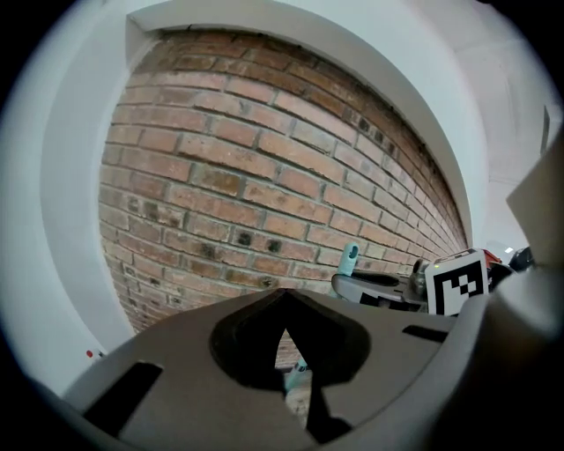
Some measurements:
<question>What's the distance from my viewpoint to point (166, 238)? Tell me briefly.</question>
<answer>About 0.276 metres from the camera.</answer>
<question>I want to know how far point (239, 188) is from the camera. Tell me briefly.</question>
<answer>0.285 metres or so.</answer>
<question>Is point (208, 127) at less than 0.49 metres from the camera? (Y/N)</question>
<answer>Y.</answer>
